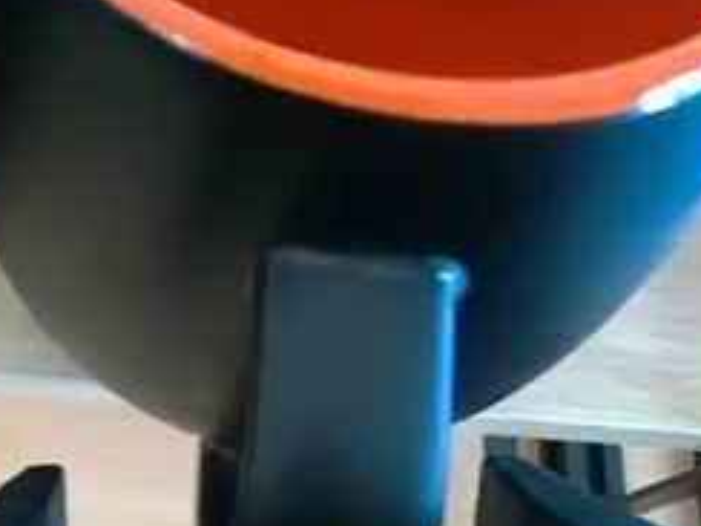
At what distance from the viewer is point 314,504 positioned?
0.076 metres

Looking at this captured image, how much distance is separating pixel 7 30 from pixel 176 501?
24.7cm

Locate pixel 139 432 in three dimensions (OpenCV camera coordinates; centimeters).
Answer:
(-7.3, 5.8, 31.3)

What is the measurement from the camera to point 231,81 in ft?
0.232

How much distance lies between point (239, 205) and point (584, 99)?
0.028 meters

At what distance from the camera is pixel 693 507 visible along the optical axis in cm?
33.2

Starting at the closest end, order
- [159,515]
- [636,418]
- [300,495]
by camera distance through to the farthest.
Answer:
[300,495] → [636,418] → [159,515]

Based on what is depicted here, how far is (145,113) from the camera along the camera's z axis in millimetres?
76

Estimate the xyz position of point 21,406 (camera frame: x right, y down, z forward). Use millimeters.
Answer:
(-115, 50, 312)

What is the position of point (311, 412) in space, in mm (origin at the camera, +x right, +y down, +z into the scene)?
(-3, 12, 77)

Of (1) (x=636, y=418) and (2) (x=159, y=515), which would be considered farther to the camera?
(2) (x=159, y=515)

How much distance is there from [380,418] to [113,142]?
3.3 cm

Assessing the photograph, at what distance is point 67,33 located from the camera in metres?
0.075

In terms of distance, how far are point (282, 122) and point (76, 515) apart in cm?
25.8

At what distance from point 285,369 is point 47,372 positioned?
0.104m

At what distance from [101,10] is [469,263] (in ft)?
0.124

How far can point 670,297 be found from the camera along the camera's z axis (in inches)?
7.86

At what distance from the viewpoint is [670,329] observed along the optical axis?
0.197m

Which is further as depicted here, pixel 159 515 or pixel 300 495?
pixel 159 515

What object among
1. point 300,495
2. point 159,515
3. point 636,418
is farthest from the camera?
point 159,515

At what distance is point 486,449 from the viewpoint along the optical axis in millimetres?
333

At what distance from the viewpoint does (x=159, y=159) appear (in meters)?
0.079
